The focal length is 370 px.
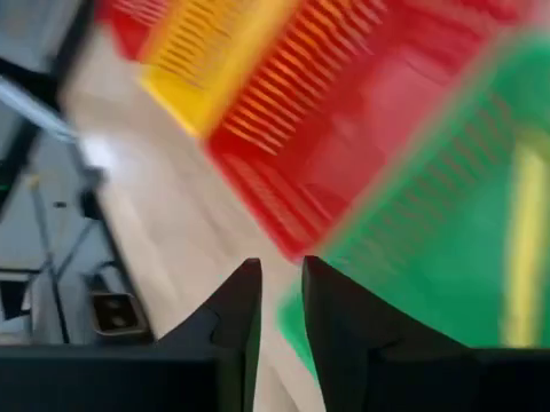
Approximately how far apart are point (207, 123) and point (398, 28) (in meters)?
0.128

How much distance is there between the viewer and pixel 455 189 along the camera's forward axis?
18.1 cm

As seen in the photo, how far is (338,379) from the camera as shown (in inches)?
3.05

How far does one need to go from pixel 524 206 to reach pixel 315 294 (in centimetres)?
12.6

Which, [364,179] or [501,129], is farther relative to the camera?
[364,179]

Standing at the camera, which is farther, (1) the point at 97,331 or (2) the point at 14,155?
(2) the point at 14,155

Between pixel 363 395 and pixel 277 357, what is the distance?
0.182m

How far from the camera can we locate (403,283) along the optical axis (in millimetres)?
195

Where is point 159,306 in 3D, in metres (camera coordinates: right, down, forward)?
(-0.101, 0.088, 0.315)

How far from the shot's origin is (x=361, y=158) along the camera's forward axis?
22.5 cm

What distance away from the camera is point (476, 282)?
179mm

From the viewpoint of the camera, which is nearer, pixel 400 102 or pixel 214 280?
pixel 400 102

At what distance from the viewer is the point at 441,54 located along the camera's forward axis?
20.8cm

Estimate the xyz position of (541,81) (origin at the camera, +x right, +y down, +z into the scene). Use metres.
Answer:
(0.100, -0.047, 0.148)

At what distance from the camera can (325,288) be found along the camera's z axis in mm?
85

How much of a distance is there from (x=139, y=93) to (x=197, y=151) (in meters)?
0.143

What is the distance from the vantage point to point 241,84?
225 mm

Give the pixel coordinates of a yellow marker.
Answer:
(527, 234)
